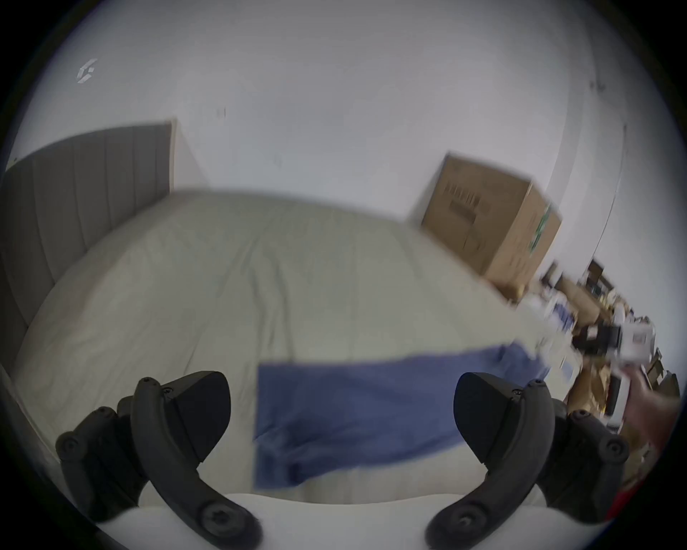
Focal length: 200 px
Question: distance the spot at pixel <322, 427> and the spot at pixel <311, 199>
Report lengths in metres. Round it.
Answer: Around 1.02 m.

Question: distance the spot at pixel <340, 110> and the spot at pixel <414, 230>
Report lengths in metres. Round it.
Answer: Around 0.83 m.

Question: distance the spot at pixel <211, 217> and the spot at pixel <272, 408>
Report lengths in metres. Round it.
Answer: Around 0.71 m.

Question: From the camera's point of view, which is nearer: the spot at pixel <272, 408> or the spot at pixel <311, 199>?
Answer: The spot at pixel <272, 408>.

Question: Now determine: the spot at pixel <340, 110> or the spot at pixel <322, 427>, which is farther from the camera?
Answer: The spot at pixel <340, 110>.

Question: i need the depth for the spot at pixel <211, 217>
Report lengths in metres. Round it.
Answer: Around 0.65 m.

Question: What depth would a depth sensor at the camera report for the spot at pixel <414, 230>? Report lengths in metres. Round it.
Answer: Around 1.23 m.

